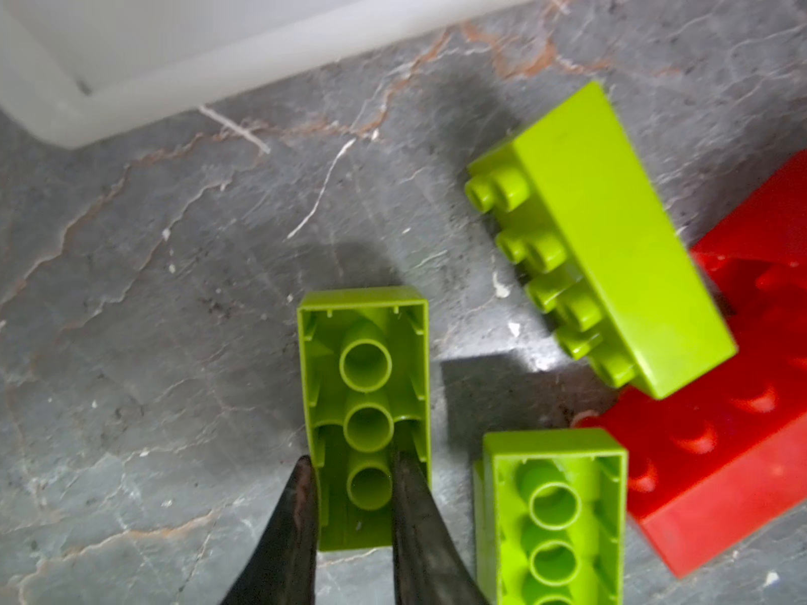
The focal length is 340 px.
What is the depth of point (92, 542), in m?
0.12
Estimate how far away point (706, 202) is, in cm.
10.0
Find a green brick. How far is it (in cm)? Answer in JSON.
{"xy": [548, 477], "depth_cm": 8.7}
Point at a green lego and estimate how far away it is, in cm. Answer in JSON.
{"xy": [561, 183], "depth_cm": 7.0}
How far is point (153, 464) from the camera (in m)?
0.12
